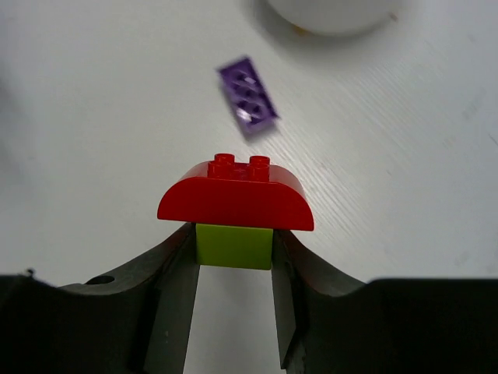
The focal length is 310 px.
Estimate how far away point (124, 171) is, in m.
0.28
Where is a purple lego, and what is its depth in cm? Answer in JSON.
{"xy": [253, 108], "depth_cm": 26.2}
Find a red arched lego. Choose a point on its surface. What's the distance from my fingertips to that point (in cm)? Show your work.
Where the fingertips would meet: at (236, 225), depth ≈ 14.9 cm
Red arched lego: at (223, 191), depth ≈ 11.9 cm
Forward = object depth - fingertip depth = 11.9 - 14.9 = -3.0 cm
Right of the fingertips ≈ -0.4 cm
Down from the fingertips ≈ -1.7 cm
Straight-line distance = sqrt(forward^2 + right^2 + down^2) = sqrt((-3.0)^2 + (-0.4)^2 + (-1.7)^2) = 3.5 cm
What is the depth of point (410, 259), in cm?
26.3
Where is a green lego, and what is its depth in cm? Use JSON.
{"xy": [223, 245], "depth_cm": 12.7}
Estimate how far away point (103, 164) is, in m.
0.28
